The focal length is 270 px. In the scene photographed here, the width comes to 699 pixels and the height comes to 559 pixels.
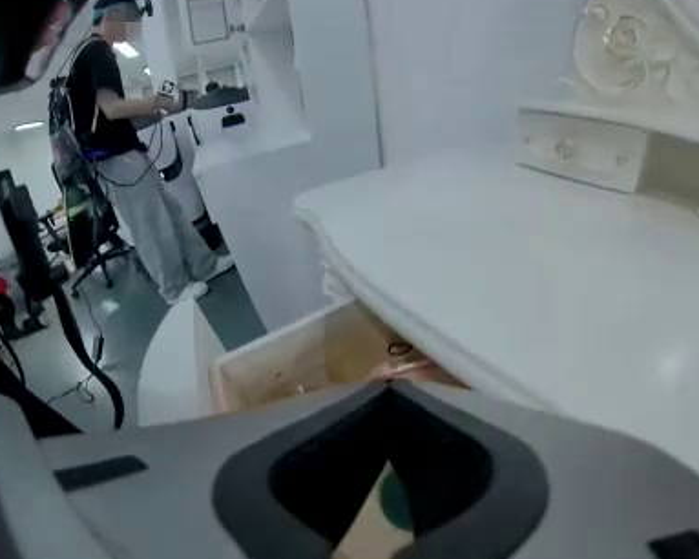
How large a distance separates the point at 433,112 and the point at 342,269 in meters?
0.63

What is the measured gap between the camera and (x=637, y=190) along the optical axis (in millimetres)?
207

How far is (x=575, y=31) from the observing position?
0.22 m

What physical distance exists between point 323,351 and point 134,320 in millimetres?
1905

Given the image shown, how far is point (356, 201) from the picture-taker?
301 mm

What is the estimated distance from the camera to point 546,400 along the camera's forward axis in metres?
0.10

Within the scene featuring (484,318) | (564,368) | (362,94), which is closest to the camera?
(564,368)

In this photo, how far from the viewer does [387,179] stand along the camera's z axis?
34.6cm

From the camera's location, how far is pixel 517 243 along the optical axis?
18.8 centimetres

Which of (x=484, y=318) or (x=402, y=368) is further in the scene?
(x=402, y=368)

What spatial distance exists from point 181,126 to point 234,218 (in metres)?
1.64

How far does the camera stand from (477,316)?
14.4 centimetres

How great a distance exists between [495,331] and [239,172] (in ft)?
2.66

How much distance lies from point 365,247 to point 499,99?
0.49 meters

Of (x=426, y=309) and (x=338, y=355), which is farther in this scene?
(x=338, y=355)

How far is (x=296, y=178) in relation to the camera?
0.84 m

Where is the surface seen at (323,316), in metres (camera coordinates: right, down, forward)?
(-0.023, 0.034, 0.254)

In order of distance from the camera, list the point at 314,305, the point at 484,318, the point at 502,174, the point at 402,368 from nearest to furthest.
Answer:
1. the point at 484,318
2. the point at 402,368
3. the point at 502,174
4. the point at 314,305

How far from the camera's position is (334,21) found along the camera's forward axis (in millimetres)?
612

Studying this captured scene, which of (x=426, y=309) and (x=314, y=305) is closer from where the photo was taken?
(x=426, y=309)

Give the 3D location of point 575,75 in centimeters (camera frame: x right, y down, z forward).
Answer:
(33.1, -29.6, 25.8)

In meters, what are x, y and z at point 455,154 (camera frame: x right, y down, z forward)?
(0.178, -0.212, 0.415)

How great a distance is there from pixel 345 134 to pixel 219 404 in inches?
33.63
